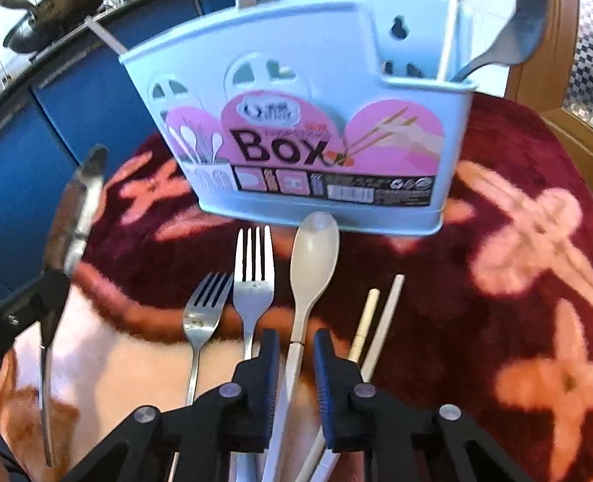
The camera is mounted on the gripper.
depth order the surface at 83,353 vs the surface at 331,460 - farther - the surface at 83,353
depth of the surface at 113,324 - 15.6 cm
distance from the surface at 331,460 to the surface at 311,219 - 13.1 cm
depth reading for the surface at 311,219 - 17.0 cm
